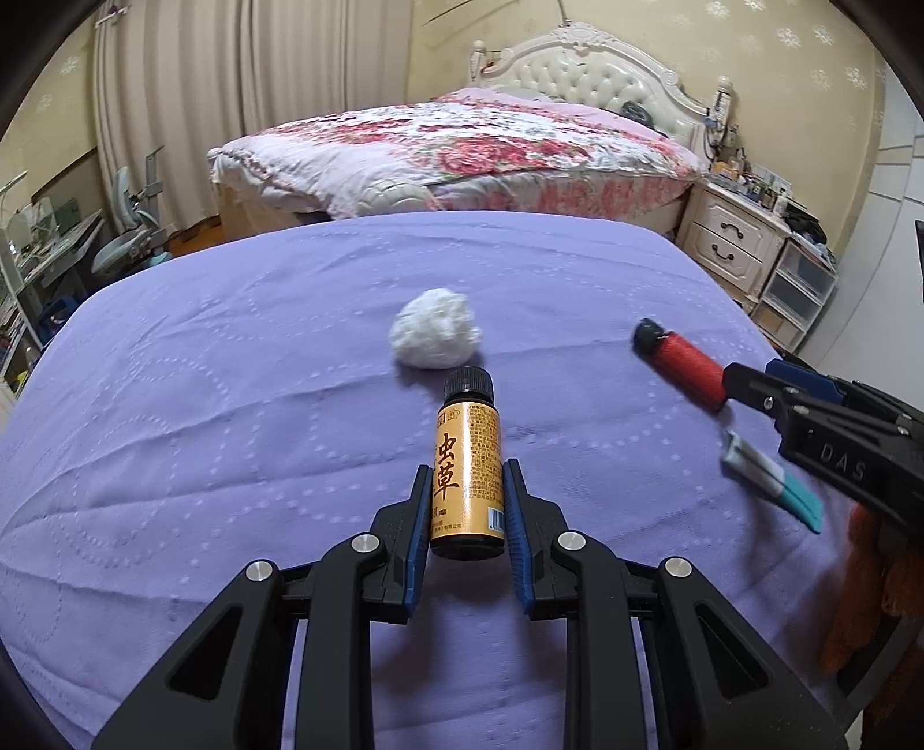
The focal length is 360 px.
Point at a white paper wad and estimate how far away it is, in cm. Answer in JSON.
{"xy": [435, 338], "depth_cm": 15.8}
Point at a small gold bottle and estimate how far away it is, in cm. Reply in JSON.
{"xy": [466, 462], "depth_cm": 10.9}
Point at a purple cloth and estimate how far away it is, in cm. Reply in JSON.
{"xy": [231, 404], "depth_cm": 15.8}
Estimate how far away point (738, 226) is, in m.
1.162
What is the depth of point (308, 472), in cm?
13.8
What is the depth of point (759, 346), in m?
0.214
